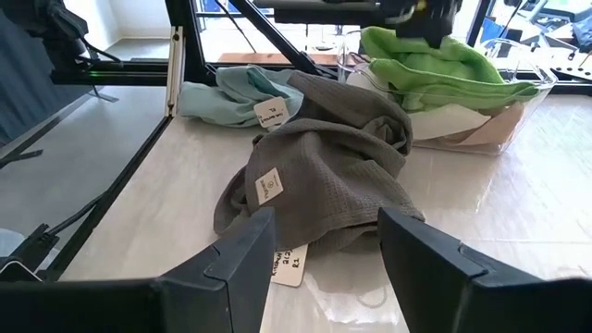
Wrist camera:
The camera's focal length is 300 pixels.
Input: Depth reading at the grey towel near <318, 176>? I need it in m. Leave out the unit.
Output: 0.265
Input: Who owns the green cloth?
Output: The photo can't show who owns the green cloth.
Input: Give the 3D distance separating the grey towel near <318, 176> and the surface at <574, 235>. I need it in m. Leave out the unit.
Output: 0.269
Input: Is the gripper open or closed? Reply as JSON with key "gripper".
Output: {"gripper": "open"}
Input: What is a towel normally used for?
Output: Drying or wiping things
